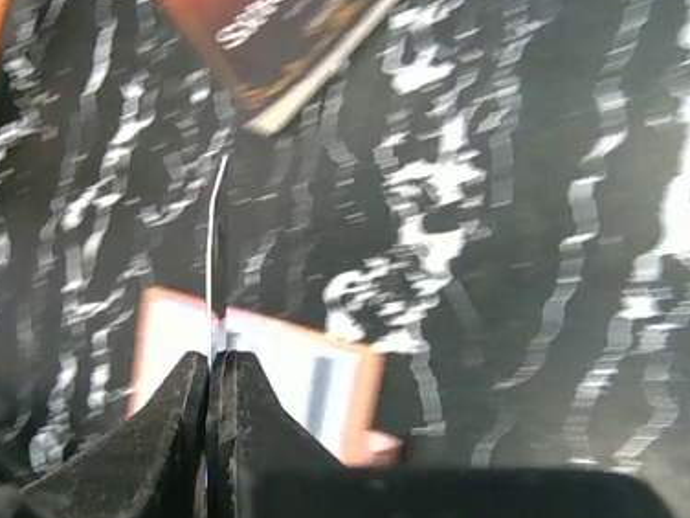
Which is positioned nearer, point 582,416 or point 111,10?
point 582,416

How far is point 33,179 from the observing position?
49.9cm

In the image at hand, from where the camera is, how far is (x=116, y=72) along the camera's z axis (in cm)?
45.8

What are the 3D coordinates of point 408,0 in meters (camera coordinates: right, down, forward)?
(0.030, -0.124, 0.357)

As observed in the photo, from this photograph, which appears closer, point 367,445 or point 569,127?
point 569,127

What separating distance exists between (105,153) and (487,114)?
0.253 meters

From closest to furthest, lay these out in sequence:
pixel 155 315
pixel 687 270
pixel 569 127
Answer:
1. pixel 687 270
2. pixel 569 127
3. pixel 155 315

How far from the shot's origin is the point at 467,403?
1.114 ft

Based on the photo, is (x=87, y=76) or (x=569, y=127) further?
(x=87, y=76)

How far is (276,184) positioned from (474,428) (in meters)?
0.162

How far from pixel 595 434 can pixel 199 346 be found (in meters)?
0.216

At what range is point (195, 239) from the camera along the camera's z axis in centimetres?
42.1

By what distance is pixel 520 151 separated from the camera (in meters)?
0.330

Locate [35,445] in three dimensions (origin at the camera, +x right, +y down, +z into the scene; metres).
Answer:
(-0.224, 0.135, 0.496)

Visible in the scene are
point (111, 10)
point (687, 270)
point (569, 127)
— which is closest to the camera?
point (687, 270)

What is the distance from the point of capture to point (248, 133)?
403 millimetres

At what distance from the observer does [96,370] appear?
464 mm

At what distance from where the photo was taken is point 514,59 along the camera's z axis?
33.3 cm

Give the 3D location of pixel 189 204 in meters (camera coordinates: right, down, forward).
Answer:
(-0.093, -0.032, 0.424)

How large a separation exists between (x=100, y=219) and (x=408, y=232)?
22.0cm

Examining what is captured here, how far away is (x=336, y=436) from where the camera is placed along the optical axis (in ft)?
1.205

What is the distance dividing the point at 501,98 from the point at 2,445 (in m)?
0.432

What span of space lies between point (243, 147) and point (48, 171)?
17.4cm
